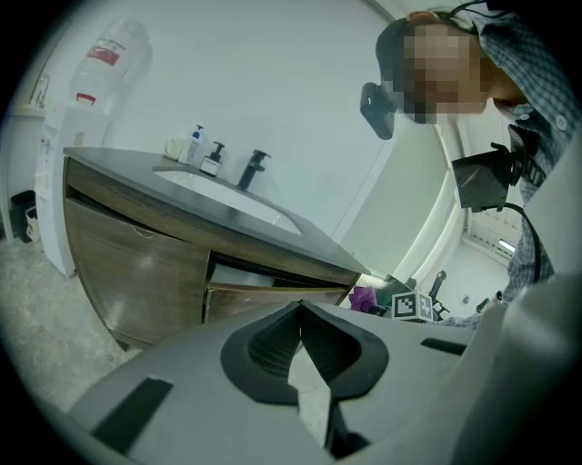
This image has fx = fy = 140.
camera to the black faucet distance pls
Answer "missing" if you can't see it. 20.2 inches
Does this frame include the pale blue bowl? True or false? false
